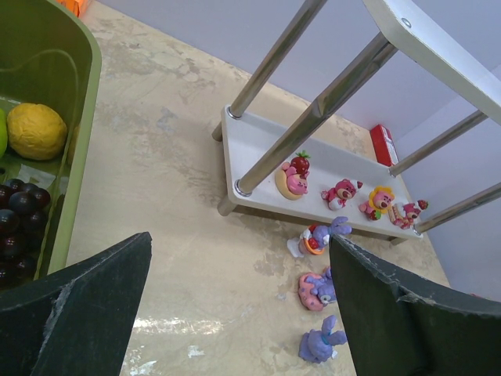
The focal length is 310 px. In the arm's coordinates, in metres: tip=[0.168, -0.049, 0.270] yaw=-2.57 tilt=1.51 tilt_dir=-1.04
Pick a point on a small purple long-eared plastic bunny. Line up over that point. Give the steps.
Small purple long-eared plastic bunny: at (315, 348)
Spot straight below the gripper: (119, 340)
Offset right in the image ≈ 0.248 m
Offset up in the image ≈ 0.010 m, after correcting for the viewing angle (in raw pixels, the point is below the landing spot)
Image right, in the arm's axes = (cos(yaw), sin(yaw)) = (cos(-2.57), sin(-2.57)) = (-0.841, -0.541)
Image up, in the arm's axes = (-sin(yaw), cos(yaw)) = (0.541, -0.841)
Move = offset right * image right + offset up * image up = 0.248 * (-0.841, -0.541) + 0.010 * (0.541, -0.841) = (-0.203, -0.143) m
Goal = tip + move = (0.168, -0.049) + (-0.203, -0.143) = (-0.035, -0.192) m
Length of the move = sqrt((-0.203)^2 + (-0.143)^2) = 0.248 m
Lined up before moving (within 0.02 m)? 0.248 >= 0.02, so no
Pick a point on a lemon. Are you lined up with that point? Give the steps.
Lemon: at (37, 131)
Spot straight below the gripper: (119, 340)
Offset right in the image ≈ -0.146 m
Offset up in the image ≈ 0.174 m
Image right, in the arm's axes = (cos(yaw), sin(yaw)) = (cos(-2.57), sin(-2.57)) = (-0.841, -0.541)
Image up, in the arm's axes = (-sin(yaw), cos(yaw)) = (0.541, -0.841)
Move = offset right * image right + offset up * image up = -0.146 * (-0.841, -0.541) + 0.174 * (0.541, -0.841) = (0.217, -0.067) m
Goal = tip + move = (0.168, -0.049) + (0.217, -0.067) = (0.385, -0.116) m
Length of the move = sqrt(0.217^2 + (-0.067)^2) = 0.227 m
Lined up (within 0.02 m)? 0.227 >= 0.02, so no
